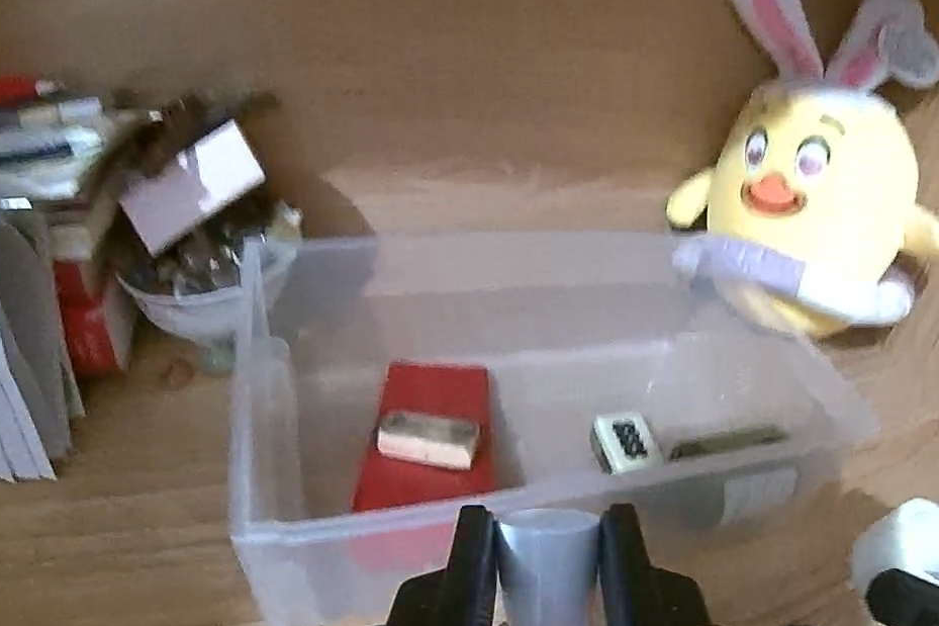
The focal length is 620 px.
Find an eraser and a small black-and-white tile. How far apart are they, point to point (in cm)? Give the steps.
Eraser: at (429, 439), depth ≈ 25.1 cm
Small black-and-white tile: at (626, 441), depth ≈ 29.1 cm
Difference in the image plane ≈ 8.6 cm
Depth difference = 29.1 − 25.1 = 4.0 cm
Total distance = √(difference in the image plane² + depth difference²) = √(8.6² + 4.0²) = 9.5 cm
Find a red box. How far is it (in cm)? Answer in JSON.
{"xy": [441, 388], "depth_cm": 31.3}
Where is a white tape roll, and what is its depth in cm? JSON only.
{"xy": [909, 545], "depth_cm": 17.2}
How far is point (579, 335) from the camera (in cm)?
37.0
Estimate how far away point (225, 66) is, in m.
0.29
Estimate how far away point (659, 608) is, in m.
0.09
